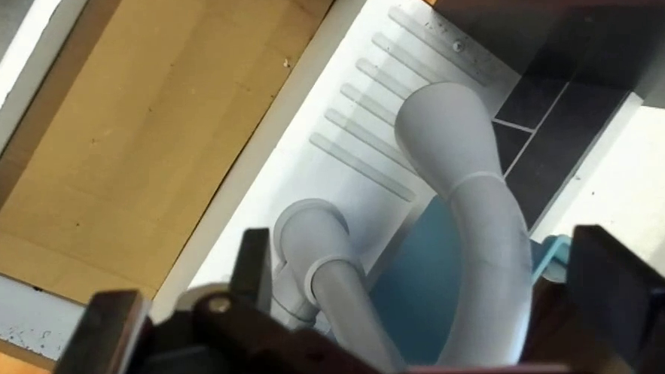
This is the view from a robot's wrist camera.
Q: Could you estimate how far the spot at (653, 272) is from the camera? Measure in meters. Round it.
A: 0.13
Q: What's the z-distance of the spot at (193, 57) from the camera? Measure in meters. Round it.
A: 0.41
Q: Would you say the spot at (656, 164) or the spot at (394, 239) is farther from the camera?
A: spot at (656, 164)
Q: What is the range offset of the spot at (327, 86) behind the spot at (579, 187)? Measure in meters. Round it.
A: 0.06
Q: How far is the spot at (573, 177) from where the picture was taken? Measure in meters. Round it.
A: 0.28
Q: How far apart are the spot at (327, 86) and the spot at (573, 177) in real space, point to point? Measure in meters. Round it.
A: 0.15
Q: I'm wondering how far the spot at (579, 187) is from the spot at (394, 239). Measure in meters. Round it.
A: 0.13
